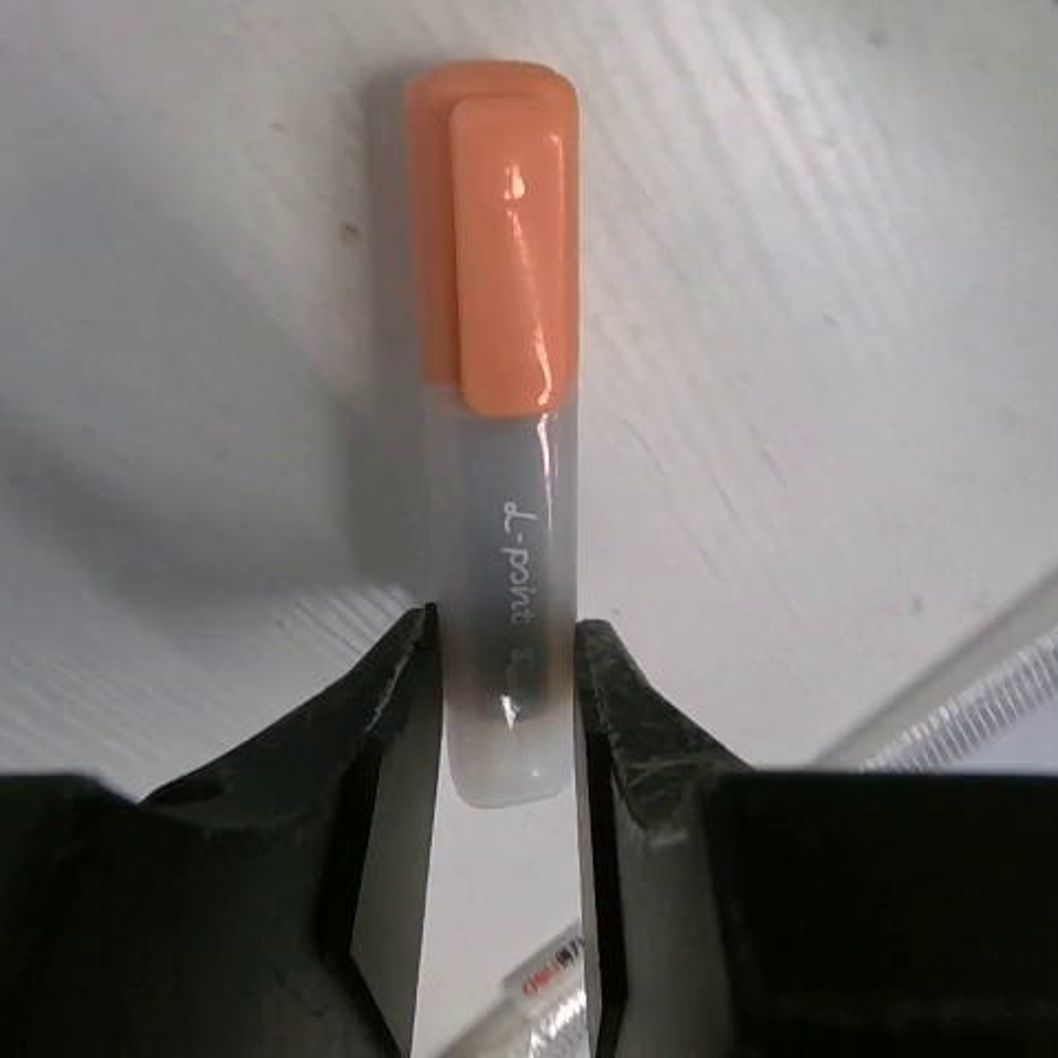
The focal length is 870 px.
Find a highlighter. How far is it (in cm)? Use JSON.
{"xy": [492, 126], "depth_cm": 10.5}
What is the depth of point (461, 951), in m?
0.209
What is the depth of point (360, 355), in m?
0.139
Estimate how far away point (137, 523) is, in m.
0.139
